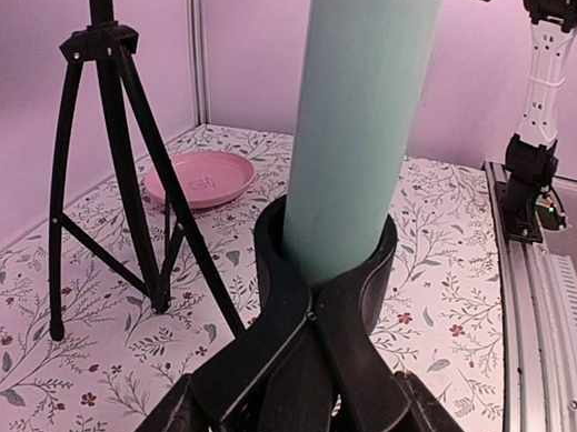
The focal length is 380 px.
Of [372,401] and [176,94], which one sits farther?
[176,94]

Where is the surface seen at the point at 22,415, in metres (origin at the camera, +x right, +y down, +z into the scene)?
(-0.264, 0.201, 0.277)

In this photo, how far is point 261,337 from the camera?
9.0 cm

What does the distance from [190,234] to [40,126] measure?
0.449 m

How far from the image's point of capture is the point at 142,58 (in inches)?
28.86

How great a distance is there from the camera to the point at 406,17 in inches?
2.77

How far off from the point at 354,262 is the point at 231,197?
50.9 centimetres

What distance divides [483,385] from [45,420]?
434 mm

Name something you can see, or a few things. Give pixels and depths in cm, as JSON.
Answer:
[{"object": "tripod legs", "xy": [121, 162], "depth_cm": 30.6}, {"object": "round pink dish", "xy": [201, 177], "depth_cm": 68.9}]

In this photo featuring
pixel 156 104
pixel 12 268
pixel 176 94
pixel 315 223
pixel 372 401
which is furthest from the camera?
pixel 176 94

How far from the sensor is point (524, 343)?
1.180ft

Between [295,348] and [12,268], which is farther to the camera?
[12,268]

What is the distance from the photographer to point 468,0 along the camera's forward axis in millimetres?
616

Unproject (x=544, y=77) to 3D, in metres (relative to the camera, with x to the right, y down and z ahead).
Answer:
(0.358, -0.193, 0.422)

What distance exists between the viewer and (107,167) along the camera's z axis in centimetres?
71.5

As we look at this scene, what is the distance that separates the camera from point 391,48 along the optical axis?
0.074 m

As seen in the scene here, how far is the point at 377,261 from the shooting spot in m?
0.113

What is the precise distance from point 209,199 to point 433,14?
0.532 meters
